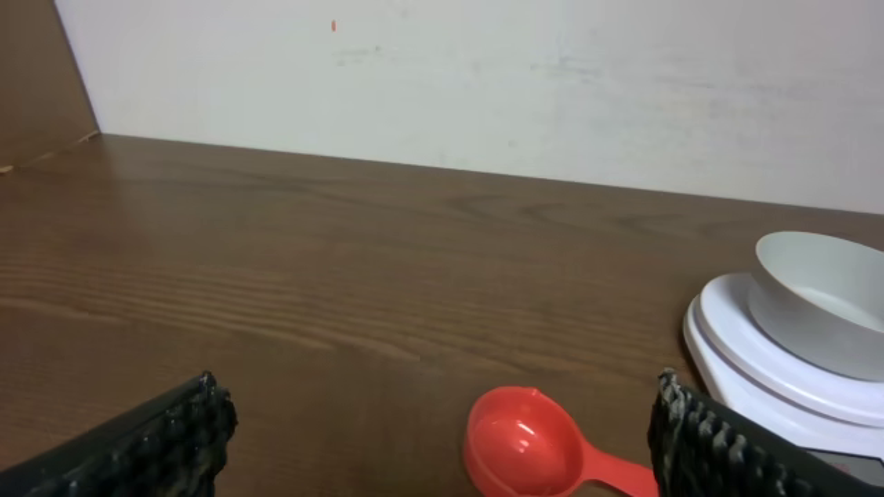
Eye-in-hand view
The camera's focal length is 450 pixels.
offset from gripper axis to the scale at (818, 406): Right 22.1 centimetres; down 12.7 centimetres.
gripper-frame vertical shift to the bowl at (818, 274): Down 8.7 centimetres.
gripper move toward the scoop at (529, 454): Right 4.8 centimetres; down 14.1 centimetres; forward 10.4 centimetres.
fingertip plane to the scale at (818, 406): 12.5 centimetres.
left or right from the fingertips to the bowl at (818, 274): Right.
